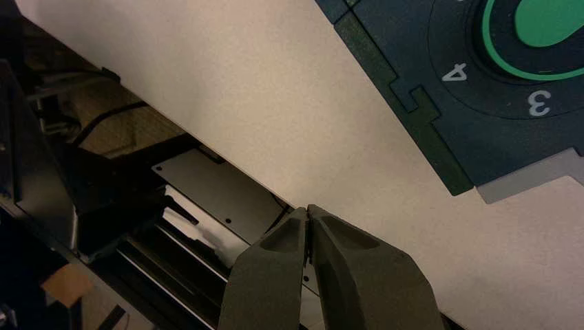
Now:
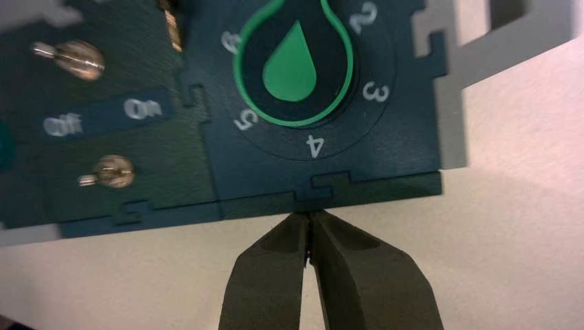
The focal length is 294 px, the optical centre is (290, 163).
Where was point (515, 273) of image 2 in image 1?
out of view
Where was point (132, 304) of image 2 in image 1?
[303, 125]
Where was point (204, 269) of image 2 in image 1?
hidden
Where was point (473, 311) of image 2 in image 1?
out of view
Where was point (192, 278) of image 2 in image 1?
hidden
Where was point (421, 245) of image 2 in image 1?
out of view
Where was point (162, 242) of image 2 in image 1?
hidden
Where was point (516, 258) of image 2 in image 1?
out of view
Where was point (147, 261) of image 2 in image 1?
[341, 73]
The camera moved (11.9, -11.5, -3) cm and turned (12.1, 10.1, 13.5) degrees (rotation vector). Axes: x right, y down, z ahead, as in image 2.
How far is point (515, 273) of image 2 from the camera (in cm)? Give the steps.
In image 1: out of view, so can't triangulate
Depth by eye ~ 20.1 cm
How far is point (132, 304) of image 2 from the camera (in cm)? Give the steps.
In image 1: (303, 125)
Lens distortion: small
Without the rotation = (303, 125) rotated by (-12.1, -10.1, -13.5) degrees = (249, 191)
Disparity in x = 249 - 132 = 117 px
Pixels from centre = 249 - 290 = -41 px
Depth = (focal length * move right - pixels from centre * move ahead) / disparity = (294 * 11.9 - (-41) * (-3)) / 117 = (3498.6 - 123) / 117 = 3375.6 / 117 = 28.9 cm
